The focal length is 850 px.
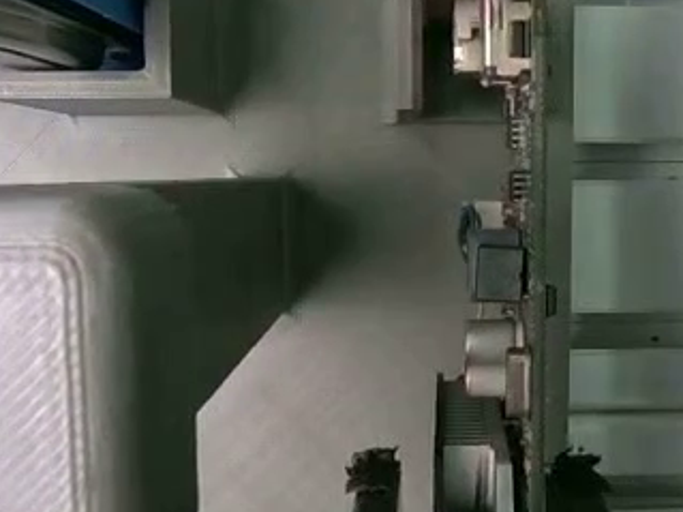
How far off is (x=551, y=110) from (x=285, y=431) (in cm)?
9.6

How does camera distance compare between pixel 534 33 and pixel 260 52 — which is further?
pixel 260 52

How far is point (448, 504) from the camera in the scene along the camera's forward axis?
0.417ft

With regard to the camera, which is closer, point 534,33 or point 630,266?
point 534,33

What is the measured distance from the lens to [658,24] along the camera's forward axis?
185 millimetres

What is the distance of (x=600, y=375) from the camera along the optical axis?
196mm

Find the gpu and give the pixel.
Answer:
(527, 219)

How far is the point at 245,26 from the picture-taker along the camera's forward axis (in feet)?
0.62

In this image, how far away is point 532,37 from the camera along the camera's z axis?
111mm

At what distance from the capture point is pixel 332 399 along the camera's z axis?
0.646 feet

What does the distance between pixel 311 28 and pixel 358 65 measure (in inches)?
0.52

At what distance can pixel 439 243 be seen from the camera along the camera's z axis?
0.627 ft

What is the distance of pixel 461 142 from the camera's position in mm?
188

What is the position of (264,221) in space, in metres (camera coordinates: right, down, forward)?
(-0.015, -0.007, 0.166)

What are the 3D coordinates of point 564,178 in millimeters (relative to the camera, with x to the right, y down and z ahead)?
(51, -18, 189)

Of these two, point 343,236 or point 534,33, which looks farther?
point 343,236

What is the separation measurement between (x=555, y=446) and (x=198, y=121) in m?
0.11
